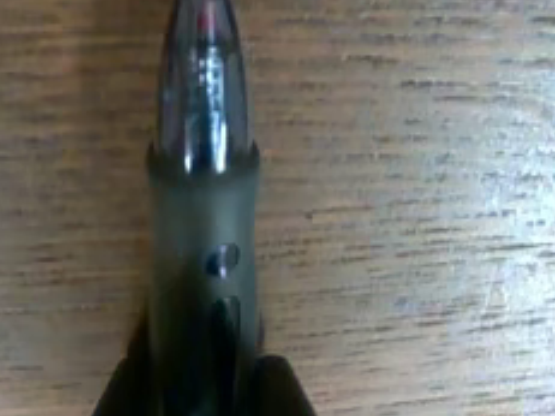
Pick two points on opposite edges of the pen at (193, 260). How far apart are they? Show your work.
True span ≈ 1.1 cm
Opposite edges: (154, 260), (253, 260)
Span in the image = 253 - 154 = 99 px
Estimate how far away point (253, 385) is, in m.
0.085
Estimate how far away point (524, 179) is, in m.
0.090
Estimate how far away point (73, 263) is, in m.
0.090
